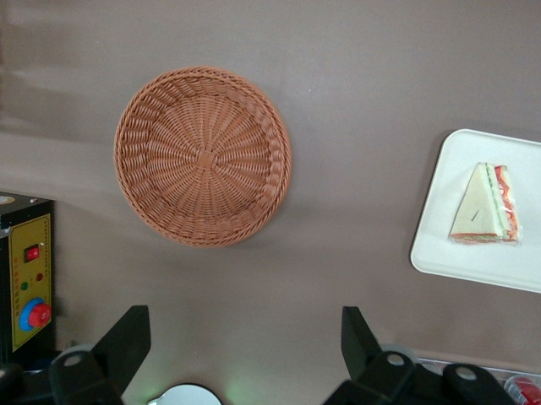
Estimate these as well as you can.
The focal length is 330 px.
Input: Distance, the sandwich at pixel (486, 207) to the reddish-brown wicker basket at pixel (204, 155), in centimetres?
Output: approx. 47.4 cm
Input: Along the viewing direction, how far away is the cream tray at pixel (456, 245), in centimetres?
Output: approx. 60.5 cm
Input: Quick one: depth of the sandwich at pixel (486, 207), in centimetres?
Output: approx. 52.2 cm
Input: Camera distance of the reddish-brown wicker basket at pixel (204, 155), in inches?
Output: approx. 22.6 in
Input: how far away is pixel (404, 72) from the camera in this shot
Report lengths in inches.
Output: approx. 21.3 in
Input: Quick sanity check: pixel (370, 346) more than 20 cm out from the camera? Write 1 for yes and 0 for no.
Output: 0
